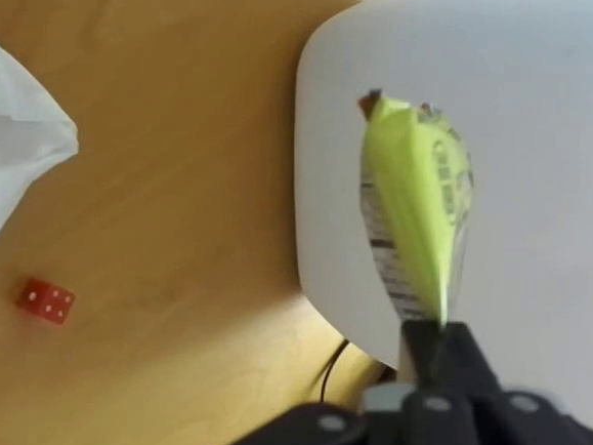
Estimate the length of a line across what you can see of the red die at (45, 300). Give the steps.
Actual size ≈ 2.2 cm
Edge pixels: (20, 289), (69, 311)
Size in pixels = sqrt((69 - 20)^2 + (311 - 289)^2) = 54 px
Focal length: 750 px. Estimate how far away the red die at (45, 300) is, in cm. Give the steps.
Depth = focal length * actual size / size in pixels = 750 * 2.2 / 54 = 30.6 cm
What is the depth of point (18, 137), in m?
0.262
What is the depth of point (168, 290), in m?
0.393
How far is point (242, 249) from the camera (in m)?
0.435
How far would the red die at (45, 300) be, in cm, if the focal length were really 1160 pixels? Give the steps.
Depth = focal length * actual size / size in pixels = 1160 * 2.2 / 54 = 47.3 cm
